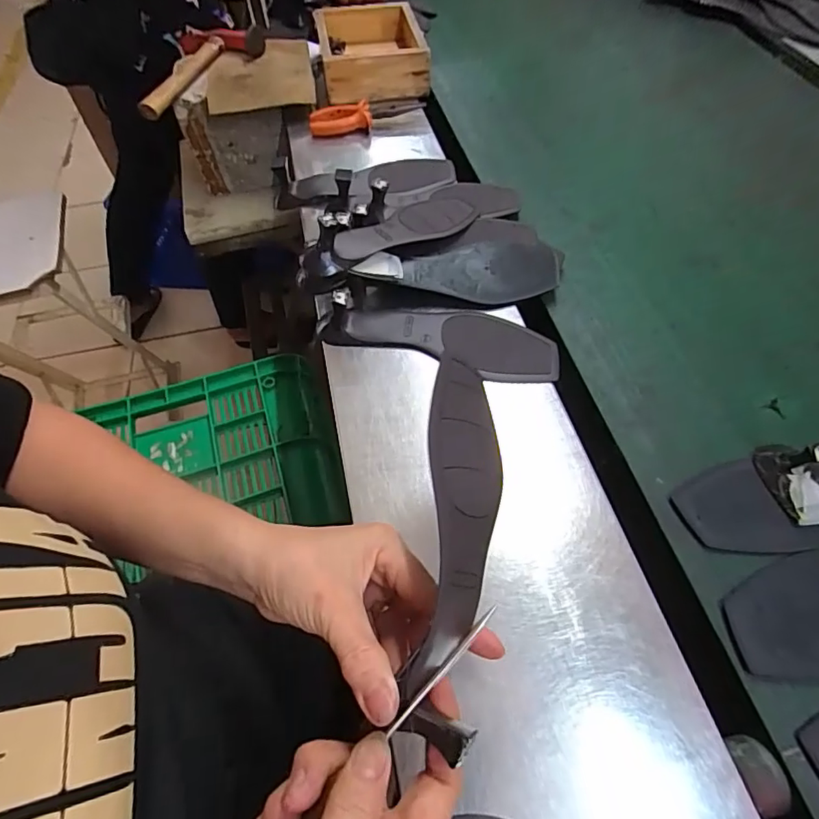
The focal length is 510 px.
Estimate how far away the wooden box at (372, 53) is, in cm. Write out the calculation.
Edges: (320, 53), (430, 53)
True span ~ 16.5 cm
Apparent span = 430 - 320 = 110 px
Depth = focal length * true span / apparent span = 510 * 16.5 / 110 = 76.5 cm
